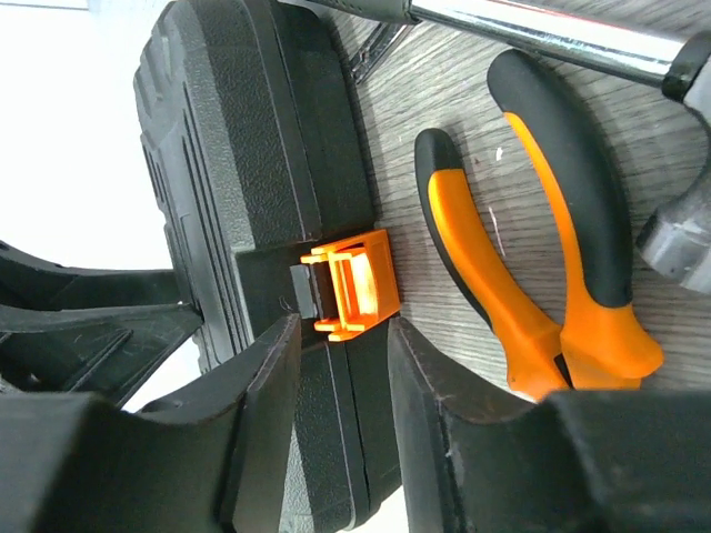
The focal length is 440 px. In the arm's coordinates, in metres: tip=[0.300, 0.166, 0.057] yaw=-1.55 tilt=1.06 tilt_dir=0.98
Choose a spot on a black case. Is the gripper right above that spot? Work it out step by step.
Black case: at (250, 139)
Going straight down, the gripper lands at: (440, 293)
Gap right in the image ~ -0.041 m
Gap up in the image ~ 0.059 m
Image right, in the arm's axes = (cos(yaw), sin(yaw)) = (cos(-1.55), sin(-1.55)) = (0.021, -1.000)
Image up, in the arm's axes = (-sin(yaw), cos(yaw)) = (1.000, 0.021)
Move = gap right * image right + gap up * image up = -0.041 * (0.021, -1.000) + 0.059 * (1.000, 0.021) = (0.058, 0.042) m
New position = tip + move = (0.300, 0.166) + (0.058, 0.042) = (0.358, 0.208) m
Distance to move = sqrt(0.058**2 + 0.042**2) = 0.072 m
Lined up (within 0.02 m)? 0.072 >= 0.02, so no
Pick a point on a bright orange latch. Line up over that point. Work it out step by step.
Bright orange latch: at (359, 260)
Going straight down, the gripper lands at: (440, 293)
Gap right in the image ~ -0.015 m
Gap up in the image ~ 0.015 m
Image right, in the arm's axes = (cos(yaw), sin(yaw)) = (cos(-1.55), sin(-1.55)) = (0.021, -1.000)
Image up, in the arm's axes = (-sin(yaw), cos(yaw)) = (1.000, 0.021)
Move = gap right * image right + gap up * image up = -0.015 * (0.021, -1.000) + 0.015 * (1.000, 0.021) = (0.015, 0.015) m
New position = tip + move = (0.300, 0.166) + (0.015, 0.015) = (0.315, 0.181) m
Distance to move = sqrt(0.015**2 + 0.015**2) = 0.021 m
Already lined up (within 0.02 m)? 0.021 >= 0.02, so no
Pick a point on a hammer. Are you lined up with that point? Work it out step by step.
Hammer: at (672, 63)
Going straight down, the gripper lands at: (440, 293)
Gap right in the image ~ 0.072 m
Gap up in the image ~ 0.077 m
Image right, in the arm's axes = (cos(yaw), sin(yaw)) = (cos(-1.55), sin(-1.55)) = (0.021, -1.000)
Image up, in the arm's axes = (-sin(yaw), cos(yaw)) = (1.000, 0.021)
Move = gap right * image right + gap up * image up = 0.072 * (0.021, -1.000) + 0.077 * (1.000, 0.021) = (0.079, -0.070) m
New position = tip + move = (0.300, 0.166) + (0.079, -0.070) = (0.379, 0.096) m
Distance to move = sqrt(0.079**2 + (-0.070)**2) = 0.106 m
Lined up (within 0.02 m)? 0.106 >= 0.02, so no
